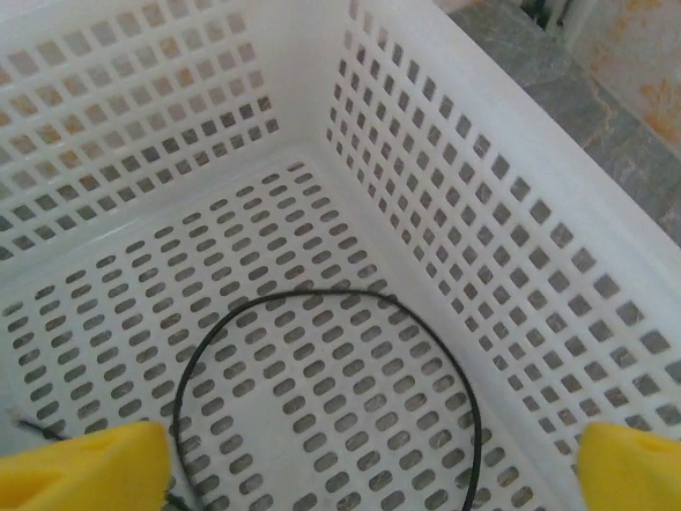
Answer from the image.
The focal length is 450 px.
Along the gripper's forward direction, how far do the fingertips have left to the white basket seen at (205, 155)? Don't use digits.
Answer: Seventeen centimetres
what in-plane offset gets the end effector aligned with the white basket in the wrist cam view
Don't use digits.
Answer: Left by nine centimetres, up by two centimetres
